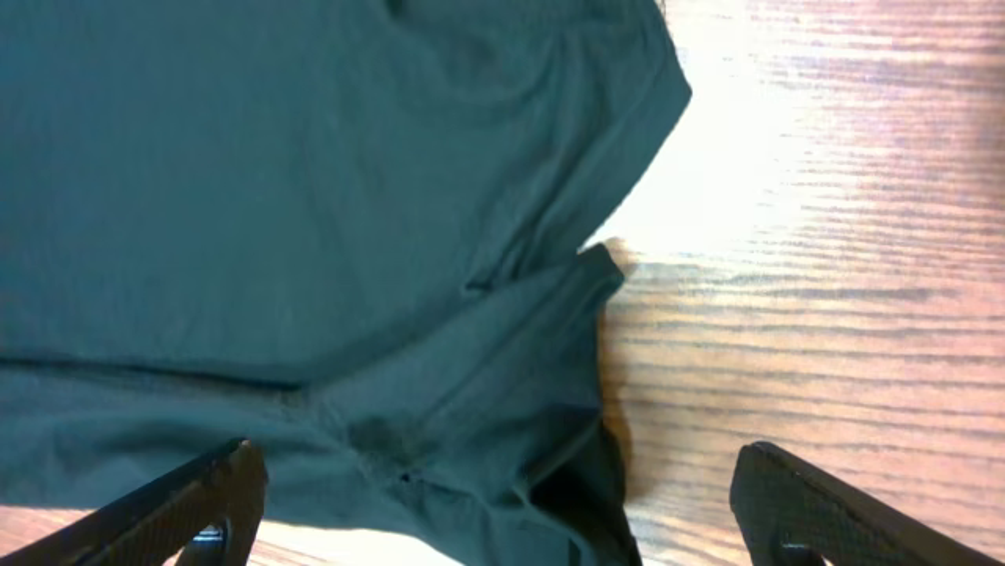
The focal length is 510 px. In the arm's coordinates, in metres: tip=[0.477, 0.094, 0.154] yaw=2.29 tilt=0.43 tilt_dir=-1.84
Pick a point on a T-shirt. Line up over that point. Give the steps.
T-shirt: at (316, 178)
Where the gripper would land: (578, 331)
Error right in the image ≈ -0.144 m
Error up in the image ≈ 0.077 m
Image right, in the arm's axes = (cos(yaw), sin(yaw)) = (cos(2.29), sin(2.29)) = (-0.659, 0.752)
Image up, in the arm's axes = (-sin(yaw), cos(yaw)) = (-0.752, -0.659)
Move = error right * image right + error up * image up = -0.144 * (-0.659, 0.752) + 0.077 * (-0.752, -0.659) = (0.037, -0.159) m
New position = tip + move = (0.477, 0.094) + (0.037, -0.159) = (0.514, -0.065) m
Length of the move = sqrt(0.037^2 + (-0.159)^2) = 0.163 m
Already lined up (within 0.02 m)? 0.163 >= 0.02, so no
